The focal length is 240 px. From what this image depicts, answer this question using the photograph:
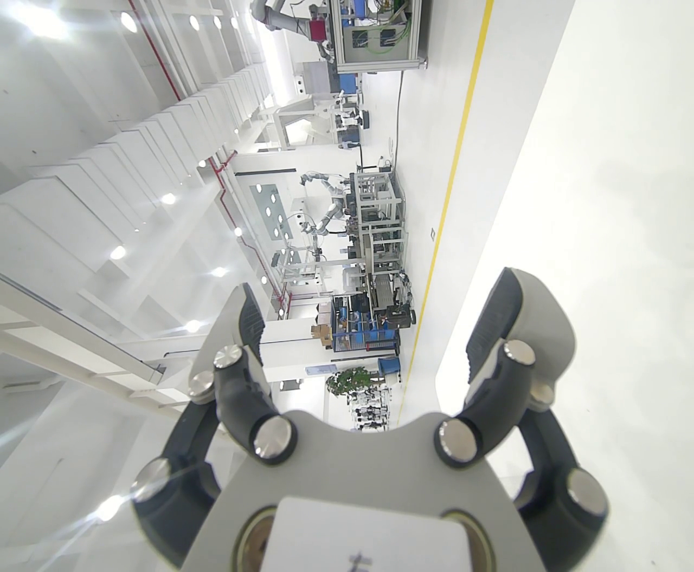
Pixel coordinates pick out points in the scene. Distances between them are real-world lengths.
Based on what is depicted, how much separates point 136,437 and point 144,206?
4.217m

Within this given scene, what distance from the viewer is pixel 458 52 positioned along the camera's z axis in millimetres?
1905

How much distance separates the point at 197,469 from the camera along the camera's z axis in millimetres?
66

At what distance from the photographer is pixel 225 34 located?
5.681m

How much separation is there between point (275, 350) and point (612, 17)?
6801 mm

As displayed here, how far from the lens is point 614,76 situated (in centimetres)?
20.5

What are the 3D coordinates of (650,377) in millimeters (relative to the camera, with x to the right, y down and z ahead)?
(226, 88, 193)

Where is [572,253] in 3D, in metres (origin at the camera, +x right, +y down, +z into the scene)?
(0.219, -0.015, 0.258)

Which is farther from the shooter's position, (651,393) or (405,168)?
(405,168)

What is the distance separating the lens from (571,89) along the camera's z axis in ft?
0.808

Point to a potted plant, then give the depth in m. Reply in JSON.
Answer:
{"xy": [353, 378], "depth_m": 5.922}

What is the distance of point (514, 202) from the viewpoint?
34.9 centimetres

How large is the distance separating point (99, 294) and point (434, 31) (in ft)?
19.111

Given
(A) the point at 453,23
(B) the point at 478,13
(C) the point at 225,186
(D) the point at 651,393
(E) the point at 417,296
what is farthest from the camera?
(C) the point at 225,186

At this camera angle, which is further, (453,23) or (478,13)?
(453,23)

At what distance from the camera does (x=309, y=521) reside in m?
0.047

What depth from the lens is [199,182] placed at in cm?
551.8

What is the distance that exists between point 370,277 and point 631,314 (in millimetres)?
4676
